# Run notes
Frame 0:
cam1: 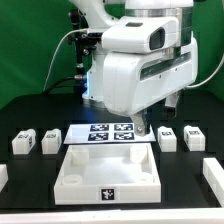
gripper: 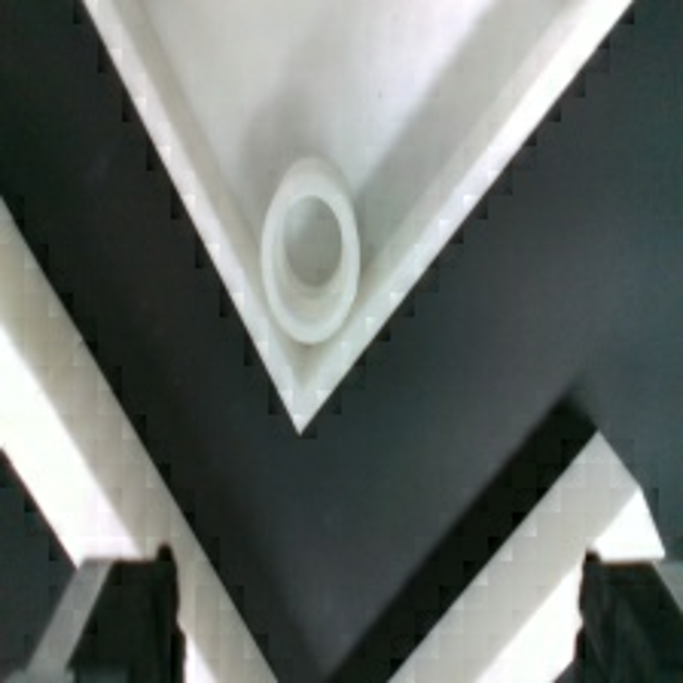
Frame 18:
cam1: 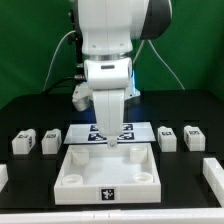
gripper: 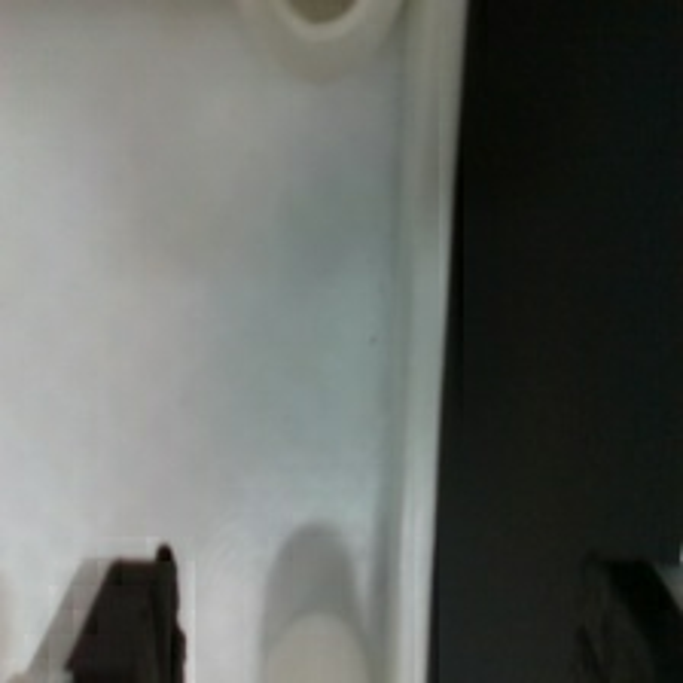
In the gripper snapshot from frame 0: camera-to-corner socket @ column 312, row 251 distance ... 7.3 inches
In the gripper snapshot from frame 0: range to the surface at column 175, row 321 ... 7.4 inches
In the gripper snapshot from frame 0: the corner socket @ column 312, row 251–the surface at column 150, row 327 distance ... 2.6 inches
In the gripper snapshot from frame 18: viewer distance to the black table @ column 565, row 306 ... 5.1 inches
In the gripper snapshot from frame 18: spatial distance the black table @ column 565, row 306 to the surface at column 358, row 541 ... 2.6 inches
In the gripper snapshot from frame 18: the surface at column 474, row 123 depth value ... 4.7 inches
